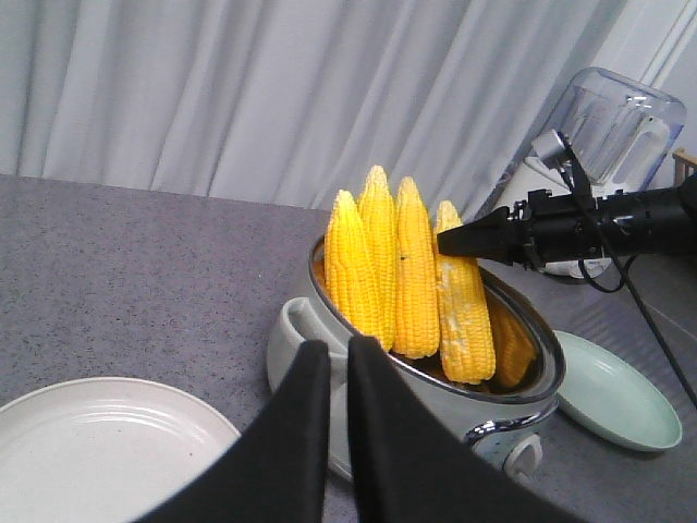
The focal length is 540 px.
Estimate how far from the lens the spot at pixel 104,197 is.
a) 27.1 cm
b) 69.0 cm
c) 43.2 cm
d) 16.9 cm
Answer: b)
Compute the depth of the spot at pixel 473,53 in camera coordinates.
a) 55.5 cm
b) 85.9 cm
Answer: b)
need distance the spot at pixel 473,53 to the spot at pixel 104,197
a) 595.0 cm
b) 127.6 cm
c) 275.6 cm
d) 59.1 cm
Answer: d)
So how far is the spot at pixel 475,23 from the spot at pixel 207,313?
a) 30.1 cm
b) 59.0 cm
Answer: b)
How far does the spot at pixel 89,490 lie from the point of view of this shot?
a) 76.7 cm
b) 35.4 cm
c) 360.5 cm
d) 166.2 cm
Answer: b)
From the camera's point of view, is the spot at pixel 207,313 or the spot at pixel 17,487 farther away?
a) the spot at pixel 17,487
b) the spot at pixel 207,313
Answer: b)
